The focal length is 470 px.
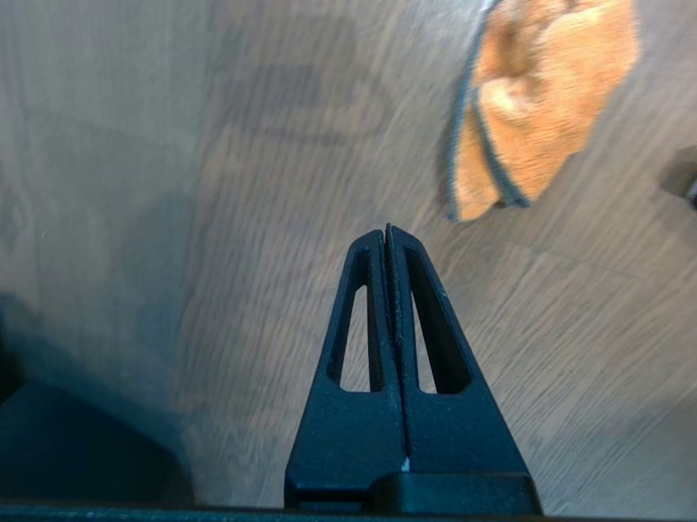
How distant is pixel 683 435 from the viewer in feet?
1.602

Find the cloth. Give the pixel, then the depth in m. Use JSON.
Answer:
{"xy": [534, 108], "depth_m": 0.261}

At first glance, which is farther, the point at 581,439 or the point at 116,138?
the point at 581,439

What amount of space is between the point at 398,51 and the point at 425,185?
0.316ft

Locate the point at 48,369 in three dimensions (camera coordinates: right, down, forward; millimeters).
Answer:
(-314, 113, 482)

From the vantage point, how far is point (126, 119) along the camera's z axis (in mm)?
336

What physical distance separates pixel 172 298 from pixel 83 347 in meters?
0.125

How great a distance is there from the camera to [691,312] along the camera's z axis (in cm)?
40.4

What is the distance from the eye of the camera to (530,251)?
0.379 meters

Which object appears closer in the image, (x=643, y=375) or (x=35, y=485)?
(x=35, y=485)

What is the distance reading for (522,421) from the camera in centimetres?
49.2

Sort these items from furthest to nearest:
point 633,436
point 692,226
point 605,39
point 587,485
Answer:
1. point 587,485
2. point 633,436
3. point 692,226
4. point 605,39

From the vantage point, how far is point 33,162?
0.357m

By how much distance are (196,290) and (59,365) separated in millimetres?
194

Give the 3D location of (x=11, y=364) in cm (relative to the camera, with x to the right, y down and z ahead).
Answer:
(-35.2, 10.8, 48.2)

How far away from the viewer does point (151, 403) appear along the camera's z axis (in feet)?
1.643

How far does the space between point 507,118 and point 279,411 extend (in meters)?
0.369

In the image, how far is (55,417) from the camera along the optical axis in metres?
0.409
